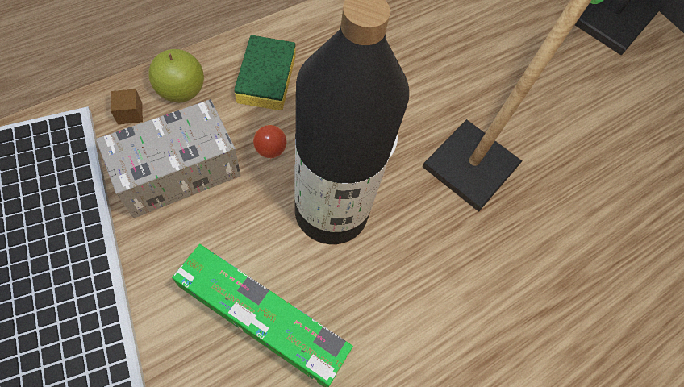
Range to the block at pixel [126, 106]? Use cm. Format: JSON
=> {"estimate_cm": 59.6}
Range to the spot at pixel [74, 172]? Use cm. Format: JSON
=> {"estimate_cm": 57.0}
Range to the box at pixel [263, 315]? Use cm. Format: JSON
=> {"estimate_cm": 49.6}
